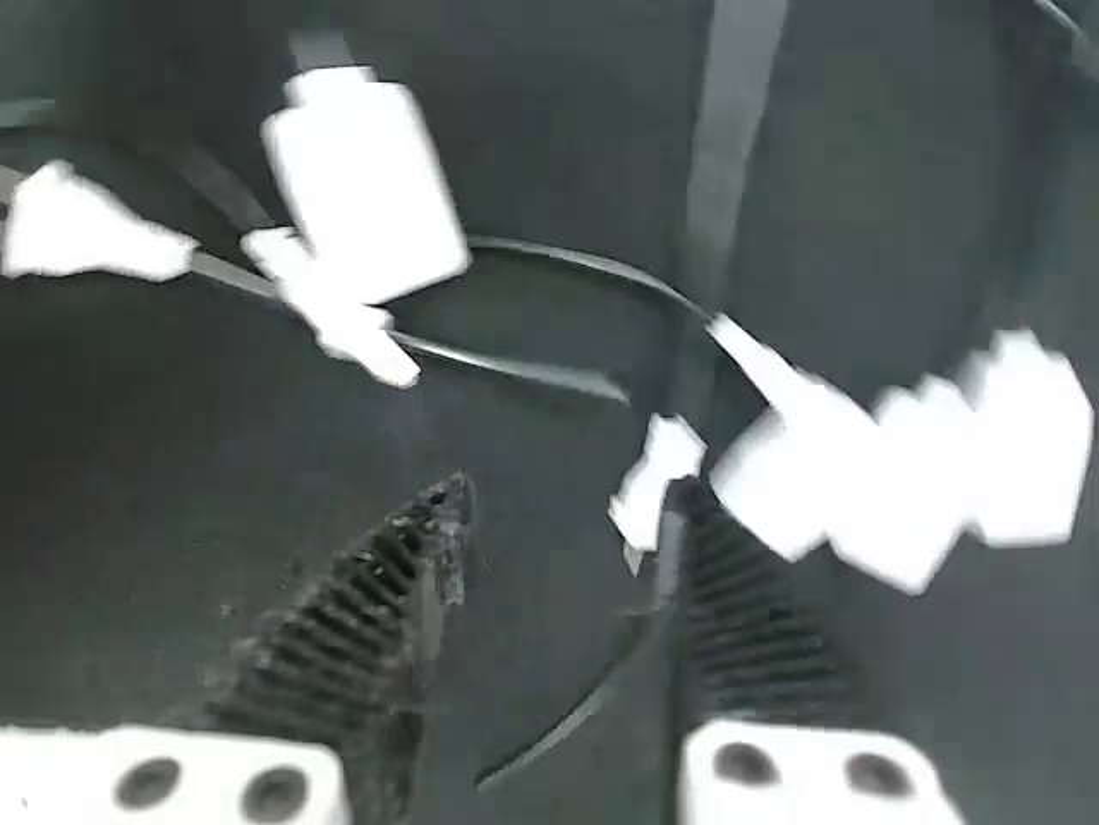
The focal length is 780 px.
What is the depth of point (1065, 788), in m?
0.322
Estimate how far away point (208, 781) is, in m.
0.071
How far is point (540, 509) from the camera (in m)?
0.253
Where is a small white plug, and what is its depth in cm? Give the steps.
Pixel: (352, 330)
Edges: (244, 237), (415, 381)
Apparent size = sqrt((415 - 244)^2 + (381 - 237)^2) = 224 px
Actual size ≈ 6.1 cm
Distance = focal length * actual size / apparent size = 780 * 6.1 / 224 = 21.2 cm
